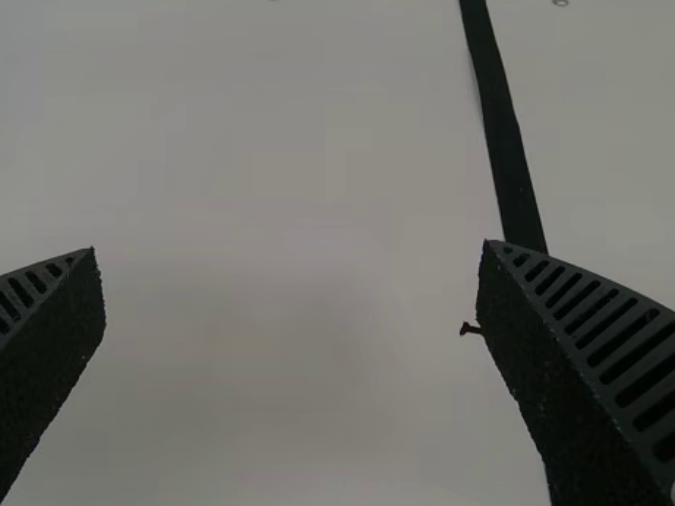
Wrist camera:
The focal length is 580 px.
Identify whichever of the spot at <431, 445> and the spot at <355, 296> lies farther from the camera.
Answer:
the spot at <355, 296>
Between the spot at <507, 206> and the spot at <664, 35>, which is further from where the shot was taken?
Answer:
the spot at <664, 35>
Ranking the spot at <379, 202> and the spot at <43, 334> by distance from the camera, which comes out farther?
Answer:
the spot at <379, 202>
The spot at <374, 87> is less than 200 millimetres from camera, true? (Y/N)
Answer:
N
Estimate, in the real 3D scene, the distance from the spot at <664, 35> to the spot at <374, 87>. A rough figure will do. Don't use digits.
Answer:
two hundred fifty-seven millimetres
